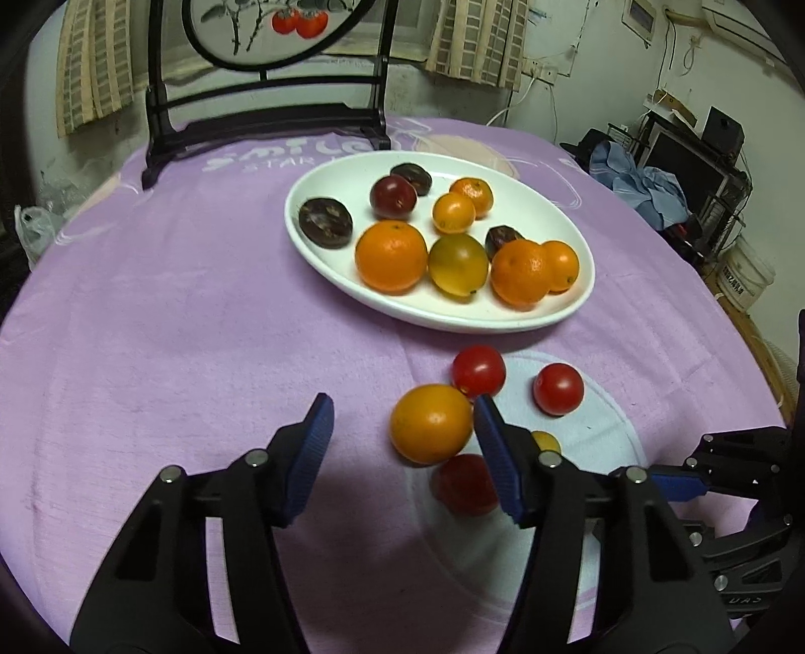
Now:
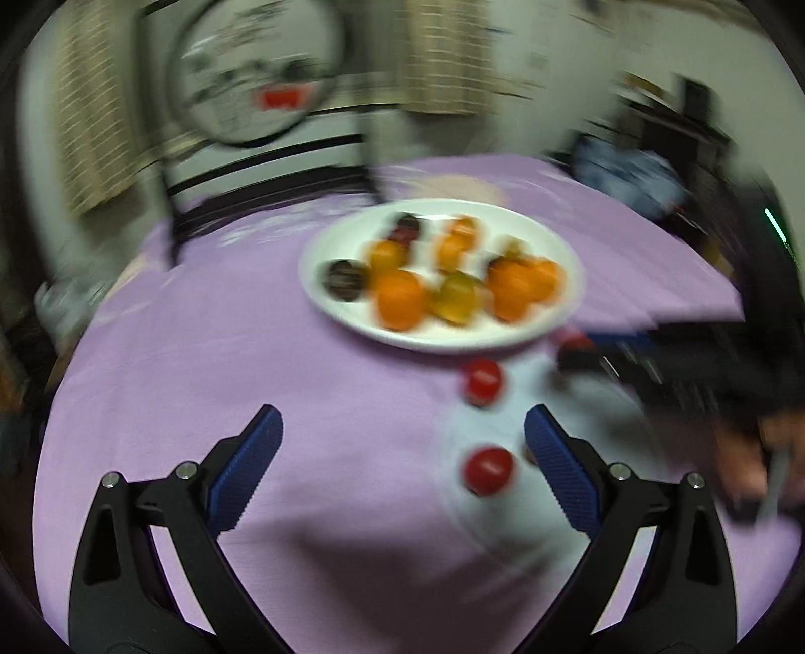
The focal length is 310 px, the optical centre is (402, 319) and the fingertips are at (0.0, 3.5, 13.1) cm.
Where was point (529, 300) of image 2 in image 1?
[537, 282]
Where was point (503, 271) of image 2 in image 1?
[512, 245]
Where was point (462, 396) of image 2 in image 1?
[448, 384]
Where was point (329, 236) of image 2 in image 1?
[323, 173]
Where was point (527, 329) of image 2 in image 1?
[529, 316]
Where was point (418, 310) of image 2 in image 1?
[409, 271]
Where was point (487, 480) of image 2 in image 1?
[466, 493]
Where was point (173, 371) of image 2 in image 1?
[121, 305]
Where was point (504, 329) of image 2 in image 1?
[504, 311]
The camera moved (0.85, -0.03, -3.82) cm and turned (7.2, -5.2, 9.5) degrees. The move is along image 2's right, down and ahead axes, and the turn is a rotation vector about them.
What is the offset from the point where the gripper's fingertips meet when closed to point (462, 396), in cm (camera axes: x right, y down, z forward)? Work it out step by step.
Match in image 1: (448, 384)
Lens distortion: small
Corrected for the turn = (448, 384) rotated by (-7.2, 5.2, -9.5) degrees = (493, 416)
Disparity in x = 493 - 462 = 31 px
Pixels from centre = 493 - 402 = 91 px
Depth = (focal length * move right - pixels from centre * move ahead) / disparity = (310 * 0.85 - 91 * (-3.82)) / 31 = (263.5 - (-347.62)) / 31 = 611.12 / 31 = 19.7 cm
Right of the camera: about 4.0 cm
Down from the camera: about 5.0 cm
From the fingertips = (right, down, depth) - fingertips = (4.0, 5.0, 19.7) - (0.0, 3.5, 13.1) = (4.0, 1.5, 6.6) cm
Between the fingers? no
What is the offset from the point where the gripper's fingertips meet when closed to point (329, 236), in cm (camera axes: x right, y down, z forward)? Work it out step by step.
Match in image 1: (323, 173)
Lens distortion: too large to triangulate
Depth by eye: about 31.3 cm
Right of the camera: about -7.7 cm
Down from the camera: about -8.8 cm
From the fingertips = (right, down, depth) - fingertips = (-7.7, -8.8, 31.3) - (0.0, 3.5, 13.1) = (-7.7, -12.3, 18.2) cm
Between the fingers? no
